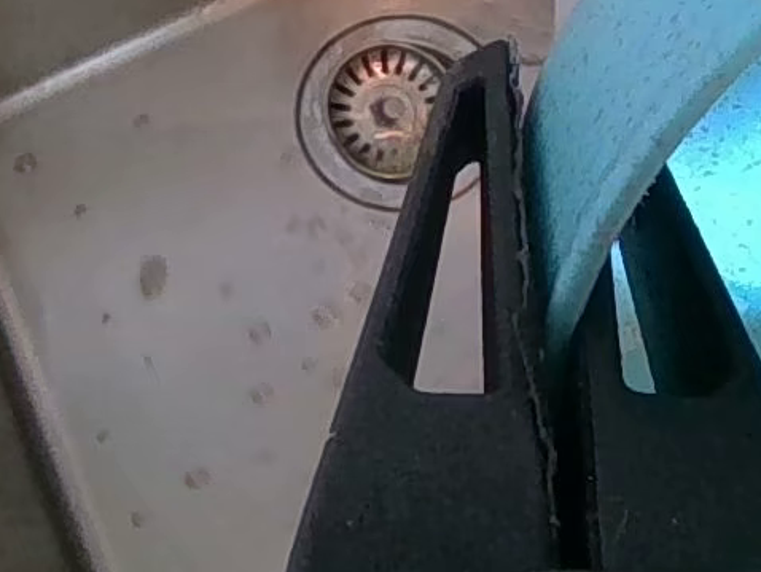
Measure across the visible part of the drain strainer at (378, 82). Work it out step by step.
Real size ≈ 10.7 cm
Edge pixels: (331, 183), (410, 16)
Apparent size = √((410 − 331)² + (183 − 16)²) = 185 px
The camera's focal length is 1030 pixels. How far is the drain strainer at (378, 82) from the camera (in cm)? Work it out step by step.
Distance = focal length × real size ÷ apparent size = 1030 × 10.7 ÷ 185 = 59.6 cm
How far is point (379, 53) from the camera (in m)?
0.58
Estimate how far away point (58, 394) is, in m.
0.51
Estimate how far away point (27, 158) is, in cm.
55.3
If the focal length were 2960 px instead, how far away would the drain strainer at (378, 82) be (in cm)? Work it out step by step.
Distance = focal length × real size ÷ apparent size = 2960 × 10.7 ÷ 185 = 171.2 cm
